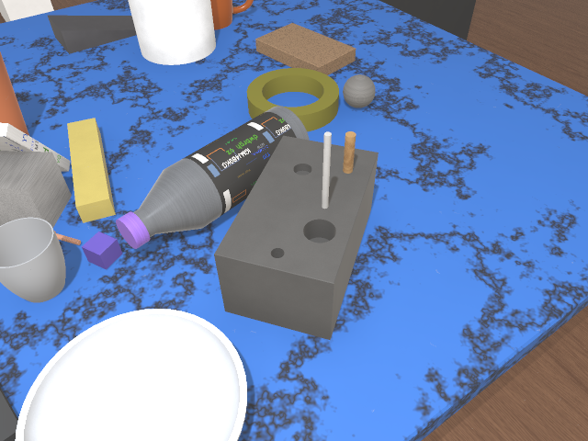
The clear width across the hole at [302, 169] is 1.6 cm.
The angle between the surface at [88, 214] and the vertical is 0 deg.
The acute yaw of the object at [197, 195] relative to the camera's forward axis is 44 deg.
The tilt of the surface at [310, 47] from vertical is 90 deg.
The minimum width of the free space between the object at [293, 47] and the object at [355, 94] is 5.9 cm.
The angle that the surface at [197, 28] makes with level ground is 90 deg.
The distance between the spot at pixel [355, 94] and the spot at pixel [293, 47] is 15.8 cm.
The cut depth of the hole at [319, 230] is 2.0 cm.
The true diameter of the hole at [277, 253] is 1.0 cm.
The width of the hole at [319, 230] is 2.5 cm.
